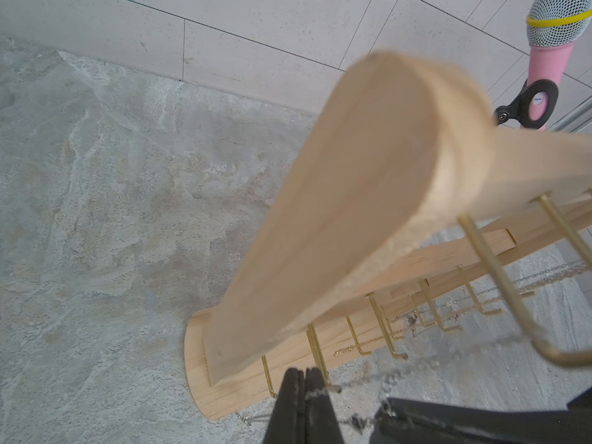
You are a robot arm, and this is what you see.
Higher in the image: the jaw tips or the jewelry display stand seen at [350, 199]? The jewelry display stand seen at [350, 199].
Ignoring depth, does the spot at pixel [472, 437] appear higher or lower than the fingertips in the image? Lower.
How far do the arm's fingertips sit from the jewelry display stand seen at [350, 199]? Around 0.073 meters.
